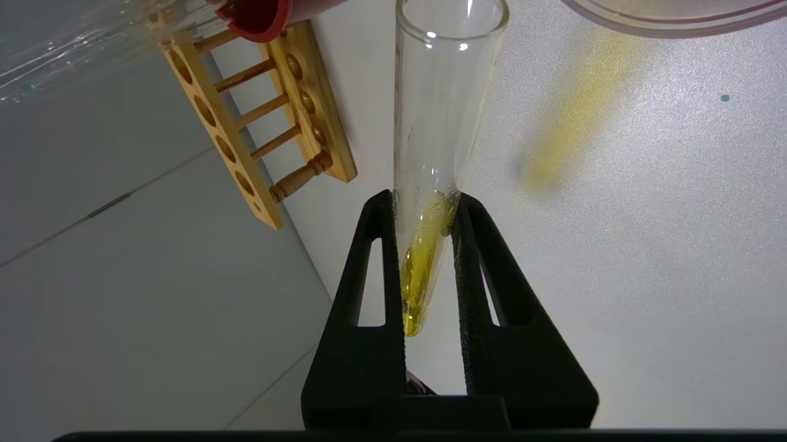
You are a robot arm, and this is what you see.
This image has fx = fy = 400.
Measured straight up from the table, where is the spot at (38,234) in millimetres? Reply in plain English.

Its height is 240 mm.

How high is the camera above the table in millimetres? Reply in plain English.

It's 157 mm up.

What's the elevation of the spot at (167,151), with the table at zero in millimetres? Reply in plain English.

It's 93 mm up.

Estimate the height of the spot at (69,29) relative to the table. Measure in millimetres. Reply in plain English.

Its height is 106 mm.

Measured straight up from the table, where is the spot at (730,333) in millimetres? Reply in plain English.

It's 0 mm up.

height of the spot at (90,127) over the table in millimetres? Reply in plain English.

It's 142 mm up.

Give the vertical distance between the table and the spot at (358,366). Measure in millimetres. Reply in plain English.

Its height is 144 mm.

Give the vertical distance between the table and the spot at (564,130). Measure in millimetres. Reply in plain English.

It's 0 mm up.

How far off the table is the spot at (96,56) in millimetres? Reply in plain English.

Its height is 100 mm.

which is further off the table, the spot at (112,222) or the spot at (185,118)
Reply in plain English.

It's the spot at (112,222).

